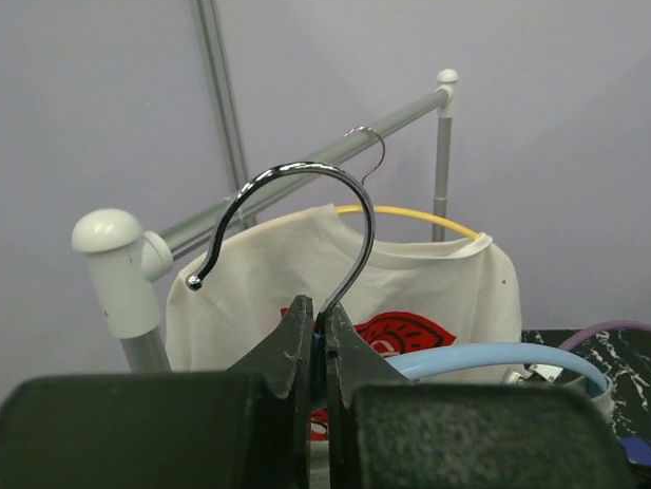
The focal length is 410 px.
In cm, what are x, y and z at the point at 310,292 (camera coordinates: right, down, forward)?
(-1.7, 5.3, 46.3)

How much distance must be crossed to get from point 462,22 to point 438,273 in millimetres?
437

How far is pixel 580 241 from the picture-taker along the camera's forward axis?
807mm

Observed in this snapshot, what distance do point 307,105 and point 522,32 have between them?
1.210 feet

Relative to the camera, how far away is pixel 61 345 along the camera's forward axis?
382 mm

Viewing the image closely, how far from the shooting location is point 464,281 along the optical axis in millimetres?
484

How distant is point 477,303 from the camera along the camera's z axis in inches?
19.97

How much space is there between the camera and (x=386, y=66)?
69.6 cm

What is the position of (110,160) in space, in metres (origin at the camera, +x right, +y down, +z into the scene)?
(-0.245, -0.096, 0.467)

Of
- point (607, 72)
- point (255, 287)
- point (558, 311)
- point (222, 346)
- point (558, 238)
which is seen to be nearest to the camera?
point (255, 287)

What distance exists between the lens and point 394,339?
1.832 ft

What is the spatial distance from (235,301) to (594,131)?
0.675 meters

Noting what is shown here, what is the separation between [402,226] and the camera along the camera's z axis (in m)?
0.831

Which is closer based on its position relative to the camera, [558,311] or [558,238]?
[558,238]

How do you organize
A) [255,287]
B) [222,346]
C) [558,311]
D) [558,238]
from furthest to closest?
[558,311] > [558,238] > [222,346] > [255,287]

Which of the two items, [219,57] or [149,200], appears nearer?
[149,200]

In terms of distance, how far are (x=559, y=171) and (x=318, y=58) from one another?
481 millimetres

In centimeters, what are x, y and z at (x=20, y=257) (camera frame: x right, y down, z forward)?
(-26.1, 1.1, 35.0)

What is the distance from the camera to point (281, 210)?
84.1cm

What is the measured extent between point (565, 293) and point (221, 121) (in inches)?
30.75

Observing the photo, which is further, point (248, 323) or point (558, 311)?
point (558, 311)

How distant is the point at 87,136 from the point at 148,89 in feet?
0.479

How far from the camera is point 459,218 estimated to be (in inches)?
31.87
